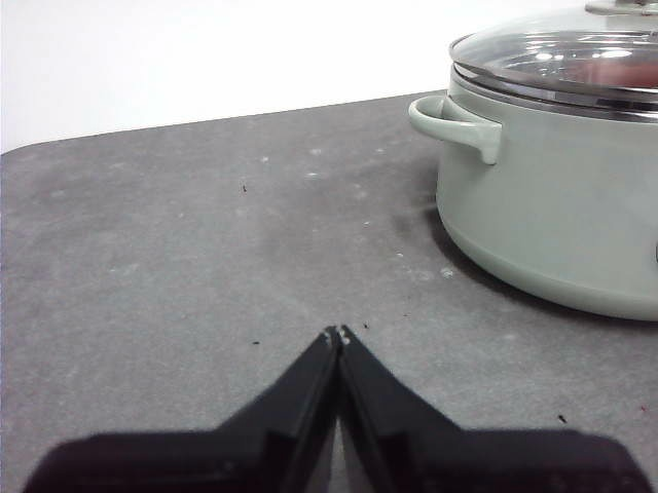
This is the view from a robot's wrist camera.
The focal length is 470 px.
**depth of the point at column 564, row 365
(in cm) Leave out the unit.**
27.3

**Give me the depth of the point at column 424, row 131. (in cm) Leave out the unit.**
28.5

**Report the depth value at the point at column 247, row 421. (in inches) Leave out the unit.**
3.2

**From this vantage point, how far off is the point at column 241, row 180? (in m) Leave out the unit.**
0.534

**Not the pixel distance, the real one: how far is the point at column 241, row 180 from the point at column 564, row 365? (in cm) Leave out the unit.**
38.4

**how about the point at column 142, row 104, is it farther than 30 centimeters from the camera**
Yes

